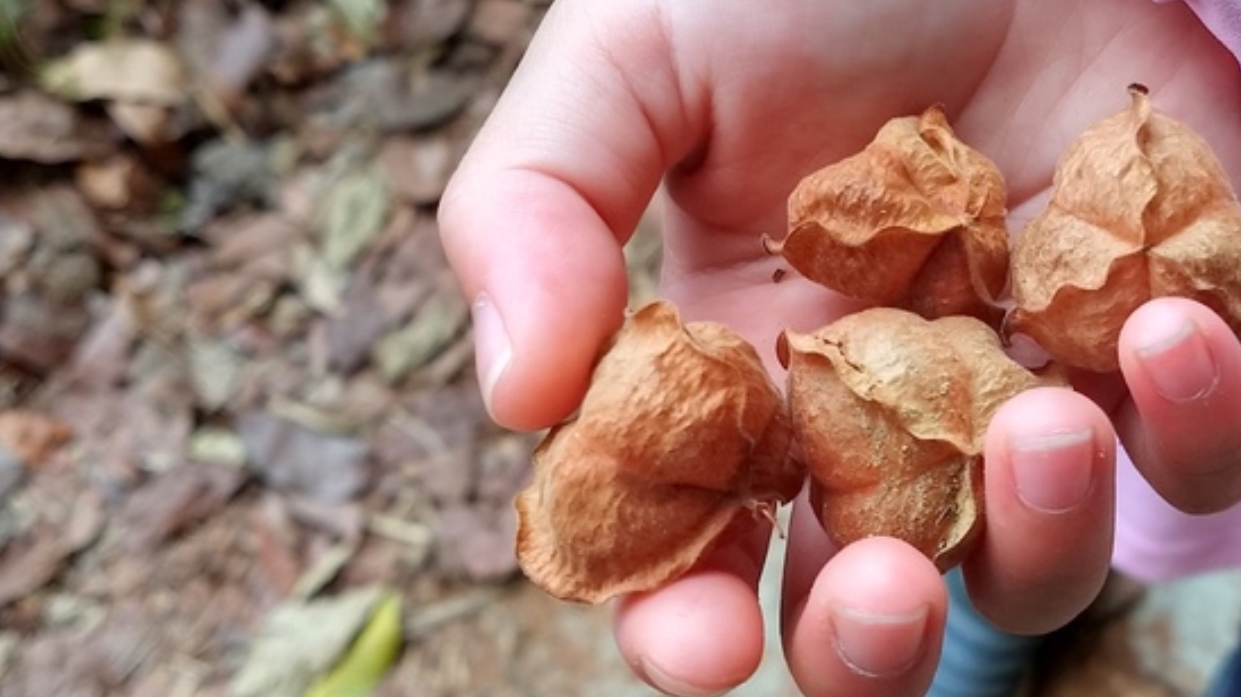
<question>I'd like the real length of the dried seed pod at (x=655, y=460), please.</question>
<answer>about 3.0 cm</answer>
<question>From the camera, how far is the dried seed pod at (x=655, y=460)?</question>
<answer>about 20.6 cm</answer>
